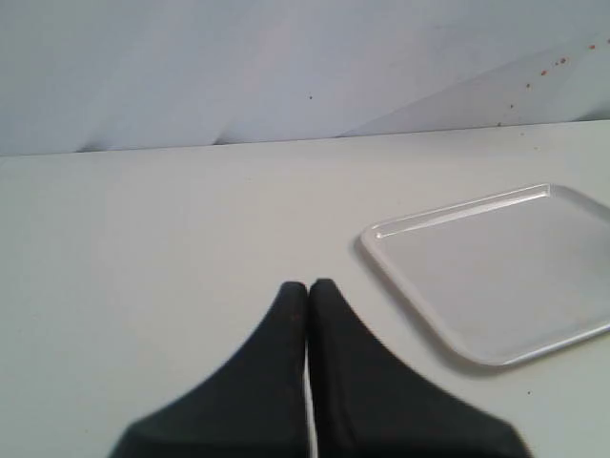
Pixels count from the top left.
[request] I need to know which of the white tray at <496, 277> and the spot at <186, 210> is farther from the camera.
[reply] the spot at <186, 210>
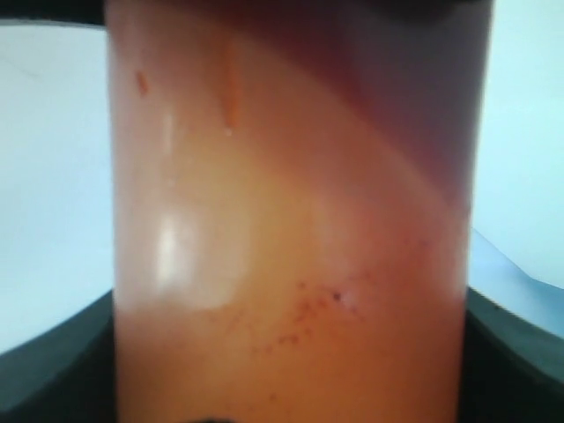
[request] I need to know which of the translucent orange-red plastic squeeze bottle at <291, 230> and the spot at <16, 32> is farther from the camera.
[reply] the spot at <16, 32>
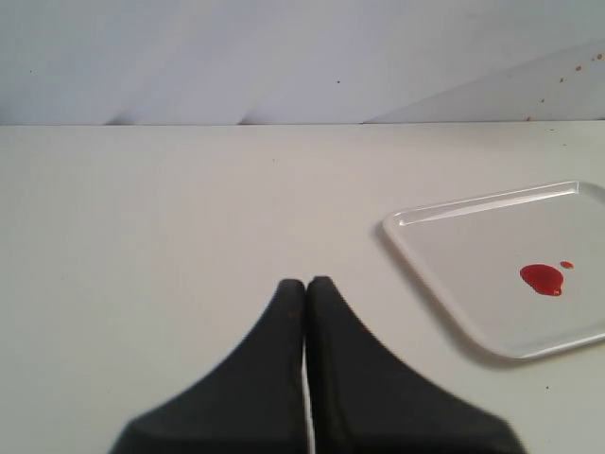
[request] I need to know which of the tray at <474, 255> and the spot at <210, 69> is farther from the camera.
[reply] the spot at <210, 69>
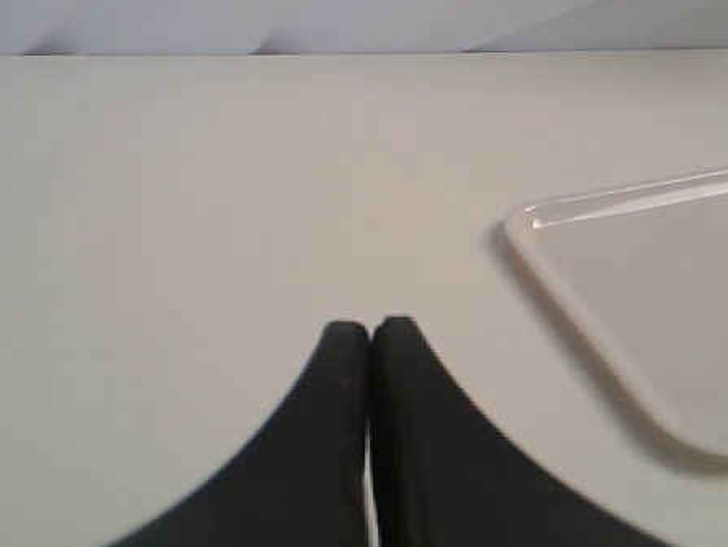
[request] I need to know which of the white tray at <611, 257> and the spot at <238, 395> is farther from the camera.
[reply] the white tray at <611, 257>
